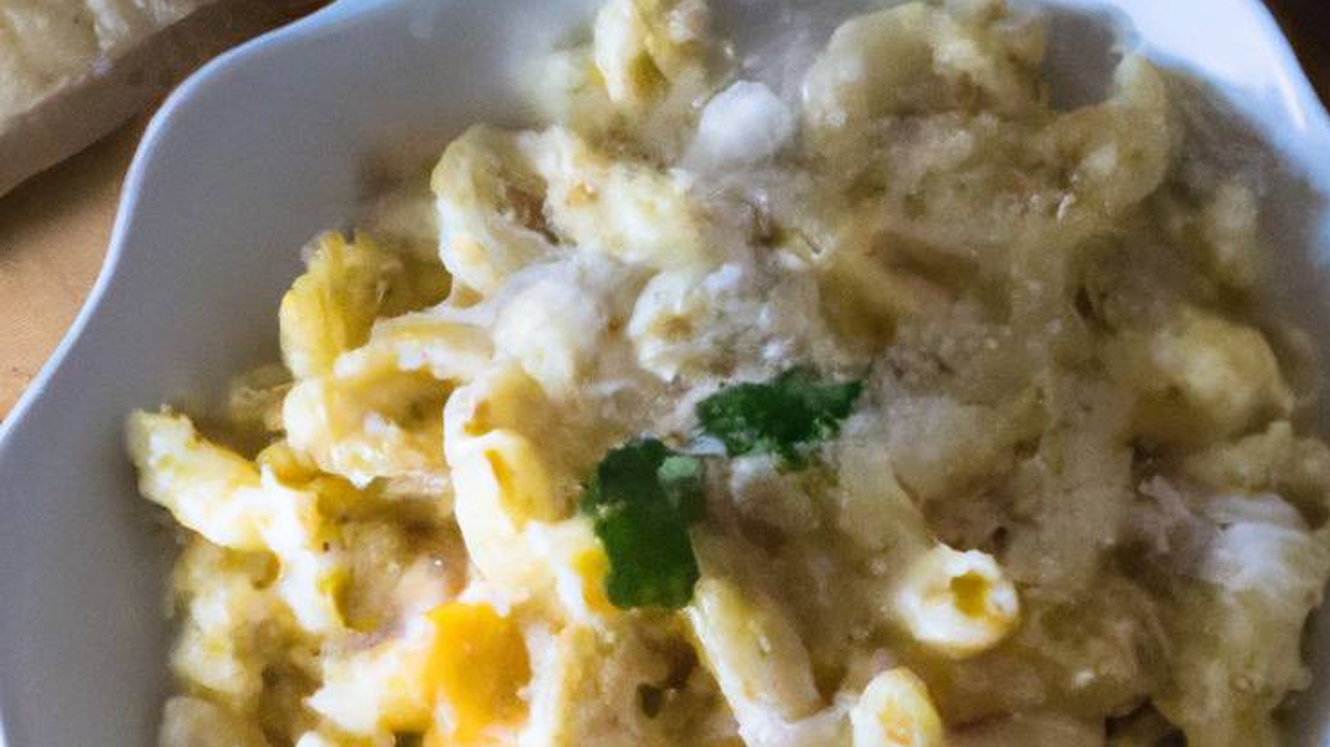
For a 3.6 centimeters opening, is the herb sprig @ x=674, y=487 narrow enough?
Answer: yes
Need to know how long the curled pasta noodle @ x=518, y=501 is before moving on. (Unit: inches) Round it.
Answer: 1 inch
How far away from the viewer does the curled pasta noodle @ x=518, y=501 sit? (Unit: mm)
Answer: 290 millimeters
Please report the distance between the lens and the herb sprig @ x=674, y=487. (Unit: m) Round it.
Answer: 0.29 meters
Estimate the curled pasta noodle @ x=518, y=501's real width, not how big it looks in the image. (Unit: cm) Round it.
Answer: 1 centimeter
